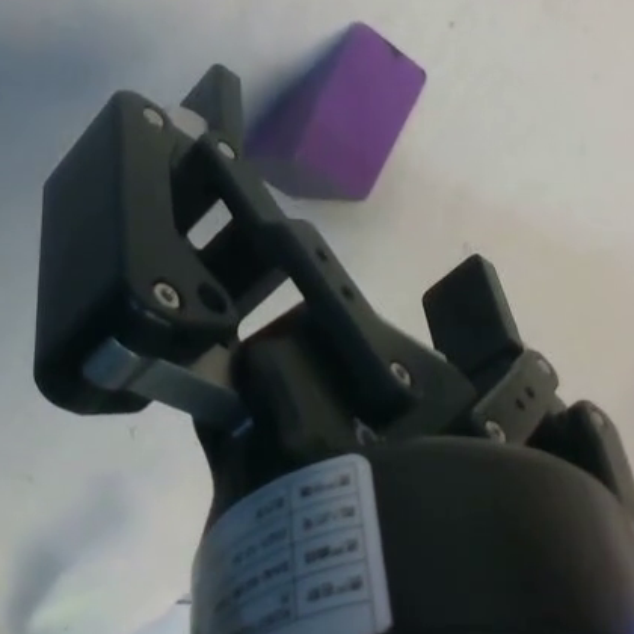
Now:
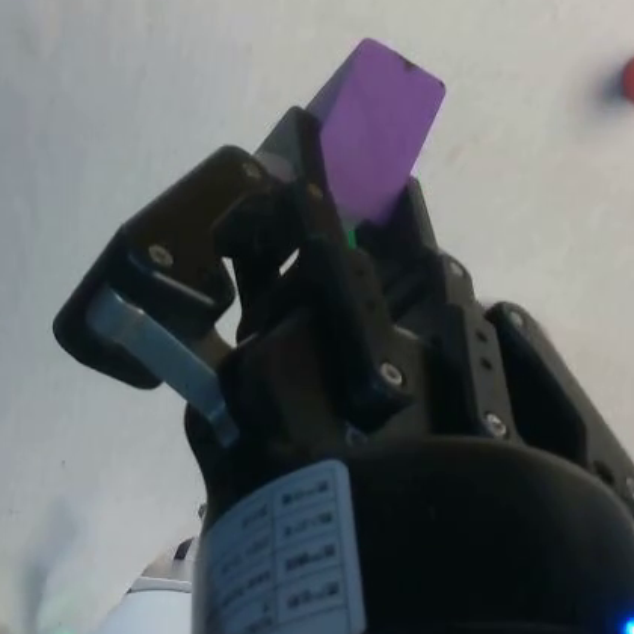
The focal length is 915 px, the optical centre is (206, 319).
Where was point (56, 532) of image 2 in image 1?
[92, 515]
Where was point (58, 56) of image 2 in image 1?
out of view
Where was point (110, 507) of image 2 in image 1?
[184, 498]
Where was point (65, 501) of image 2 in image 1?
[119, 480]
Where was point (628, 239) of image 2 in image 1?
out of view
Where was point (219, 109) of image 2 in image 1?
out of view
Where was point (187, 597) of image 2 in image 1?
hidden
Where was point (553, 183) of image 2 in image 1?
out of view
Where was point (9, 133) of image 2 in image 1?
out of view
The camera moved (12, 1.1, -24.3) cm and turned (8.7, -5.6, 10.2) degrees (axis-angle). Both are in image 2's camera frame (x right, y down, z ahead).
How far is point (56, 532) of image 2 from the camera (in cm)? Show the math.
Same point in image 1: (92, 515)
Lens distortion: small
Without the rotation = (92, 515) rotated by (-8.7, 5.6, -10.2) degrees = (229, 674)
Parallax in x = 229 − 56 = 173 px
Pixels from centre = 229 − 206 = 23 px
Depth = (focal length × move right − pixels from centre × move ahead) ÷ parallax = (915 × 12 − 23 × (-24.3)) ÷ 173 = (10980 − (-558.9)) ÷ 173 = 11538.9 ÷ 173 = 66.7 cm
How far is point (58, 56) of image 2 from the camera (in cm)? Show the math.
Same point in image 1: out of view, so can't triangulate
Estimated depth ≈ 45.3 cm
